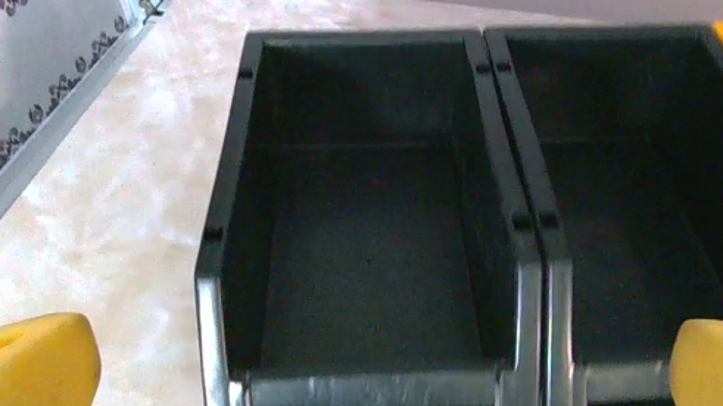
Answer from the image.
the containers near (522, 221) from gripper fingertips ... 132 mm.
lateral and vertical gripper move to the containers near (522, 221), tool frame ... Right by 51 mm and down by 51 mm.
